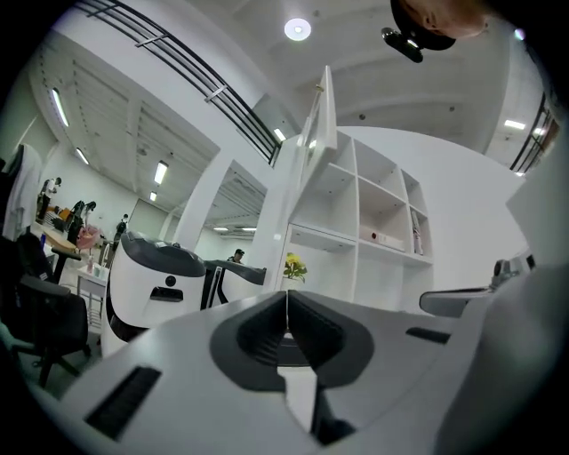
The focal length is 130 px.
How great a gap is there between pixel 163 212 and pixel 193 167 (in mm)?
3914

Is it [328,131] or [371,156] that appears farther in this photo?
[371,156]

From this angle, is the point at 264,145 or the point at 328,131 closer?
the point at 328,131

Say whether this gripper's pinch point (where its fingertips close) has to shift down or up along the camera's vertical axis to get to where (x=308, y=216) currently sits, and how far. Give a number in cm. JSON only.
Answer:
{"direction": "up", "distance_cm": 11.9}

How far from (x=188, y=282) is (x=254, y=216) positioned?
3500 millimetres

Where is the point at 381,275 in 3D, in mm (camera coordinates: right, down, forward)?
(743, 366, 876)

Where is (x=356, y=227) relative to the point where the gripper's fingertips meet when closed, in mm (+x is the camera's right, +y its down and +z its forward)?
(270, -59, 376)

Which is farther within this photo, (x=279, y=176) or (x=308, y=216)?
(x=279, y=176)

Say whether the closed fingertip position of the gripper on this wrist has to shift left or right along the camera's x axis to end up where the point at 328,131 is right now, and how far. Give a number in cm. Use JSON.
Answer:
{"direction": "right", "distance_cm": 5.4}

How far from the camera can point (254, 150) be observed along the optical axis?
76.27 inches

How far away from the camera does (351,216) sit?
0.536 metres

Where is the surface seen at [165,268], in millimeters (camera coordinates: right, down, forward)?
(-549, 186, 486)

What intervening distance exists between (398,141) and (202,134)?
234.5 cm

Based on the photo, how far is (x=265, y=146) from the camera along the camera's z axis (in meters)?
2.468

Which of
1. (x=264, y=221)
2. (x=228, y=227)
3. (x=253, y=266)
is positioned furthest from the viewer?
(x=228, y=227)

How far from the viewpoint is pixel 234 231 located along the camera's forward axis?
5.374 m

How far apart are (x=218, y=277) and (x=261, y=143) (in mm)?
2516

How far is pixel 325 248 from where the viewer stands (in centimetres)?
58.5

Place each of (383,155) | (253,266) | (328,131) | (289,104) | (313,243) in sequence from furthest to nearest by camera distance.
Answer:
(289,104)
(253,266)
(383,155)
(313,243)
(328,131)

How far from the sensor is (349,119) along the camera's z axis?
338.8 cm

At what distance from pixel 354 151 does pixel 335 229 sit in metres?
0.442

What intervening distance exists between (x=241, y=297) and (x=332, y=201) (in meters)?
0.926

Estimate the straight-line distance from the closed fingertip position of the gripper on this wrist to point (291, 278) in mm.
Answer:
338

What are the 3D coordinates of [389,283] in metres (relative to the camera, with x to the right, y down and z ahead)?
(0.784, 0.417, 0.819)

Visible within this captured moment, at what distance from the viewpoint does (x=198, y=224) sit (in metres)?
1.297

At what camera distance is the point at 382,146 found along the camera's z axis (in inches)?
48.46

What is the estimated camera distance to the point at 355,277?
42.9 cm
